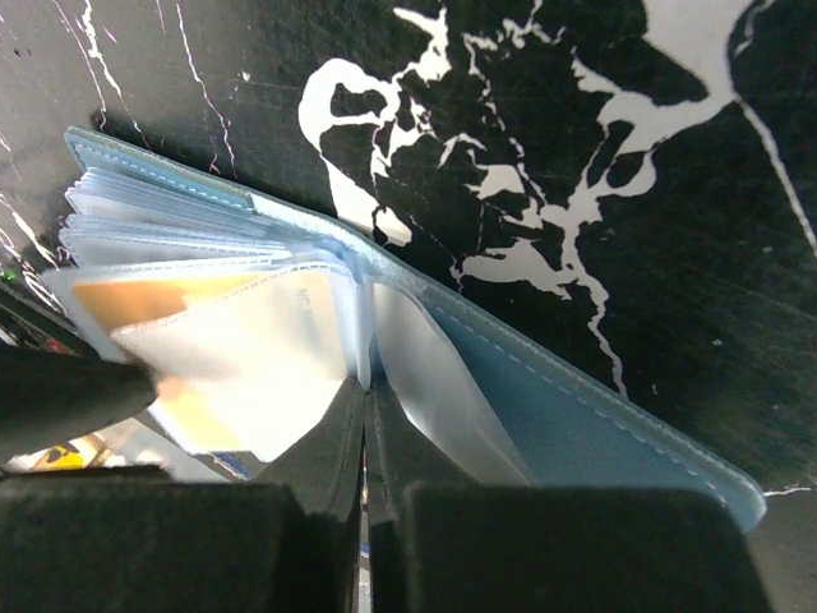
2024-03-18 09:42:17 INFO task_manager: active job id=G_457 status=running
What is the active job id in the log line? The active job id is G_457.
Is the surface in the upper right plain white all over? No, it is black with white markings.
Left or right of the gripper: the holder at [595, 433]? Right
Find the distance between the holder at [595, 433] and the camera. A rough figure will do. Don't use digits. One hundred five millimetres
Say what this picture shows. It shows your dark gripper at the clear sleeves of an open, light blue wallet-like item on a black and white marbled surface.
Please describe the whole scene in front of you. A light blue stitched wallet or card holder with clear plastic sleeves lies open on a black surface with white marble-like veins. Dark gripper fingers reach in from the bottom of the view and meet at the sleeves. Some colourful, blurry items can be partly seen at the lower left.
